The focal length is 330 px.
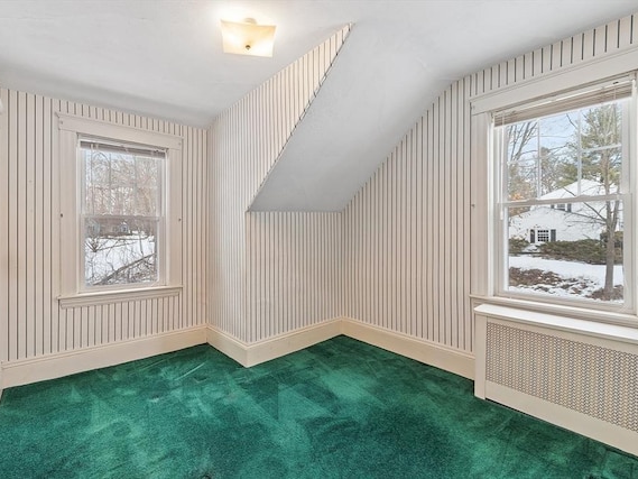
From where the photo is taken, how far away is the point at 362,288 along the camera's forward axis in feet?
12.3

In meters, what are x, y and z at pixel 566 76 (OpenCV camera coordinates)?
(1.68, -1.10, 2.30)

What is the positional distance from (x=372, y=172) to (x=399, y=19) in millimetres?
1638

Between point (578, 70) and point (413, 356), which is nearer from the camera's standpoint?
point (578, 70)

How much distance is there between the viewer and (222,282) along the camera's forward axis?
3.39 m

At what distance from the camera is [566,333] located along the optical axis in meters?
2.14

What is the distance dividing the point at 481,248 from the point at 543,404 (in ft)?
3.76

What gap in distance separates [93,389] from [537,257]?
361 centimetres

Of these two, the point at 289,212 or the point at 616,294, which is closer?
the point at 616,294

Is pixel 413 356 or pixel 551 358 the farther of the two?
pixel 413 356

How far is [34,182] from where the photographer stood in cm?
263

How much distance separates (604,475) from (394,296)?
6.27 feet

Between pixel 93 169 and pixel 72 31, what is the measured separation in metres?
1.33

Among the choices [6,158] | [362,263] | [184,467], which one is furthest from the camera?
[362,263]

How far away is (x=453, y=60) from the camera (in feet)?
8.31

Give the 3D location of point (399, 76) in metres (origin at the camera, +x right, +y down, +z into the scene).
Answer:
(0.62, -1.26, 2.57)

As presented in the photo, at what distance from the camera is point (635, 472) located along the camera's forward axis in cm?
178

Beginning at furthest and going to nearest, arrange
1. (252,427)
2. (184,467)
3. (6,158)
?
1. (6,158)
2. (252,427)
3. (184,467)

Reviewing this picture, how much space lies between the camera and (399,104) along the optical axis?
9.28 feet

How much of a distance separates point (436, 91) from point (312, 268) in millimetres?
2081

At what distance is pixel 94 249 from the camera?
2971 mm

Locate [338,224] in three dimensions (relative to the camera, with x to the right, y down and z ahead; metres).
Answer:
(0.22, -0.17, 3.87)

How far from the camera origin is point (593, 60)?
7.18 ft
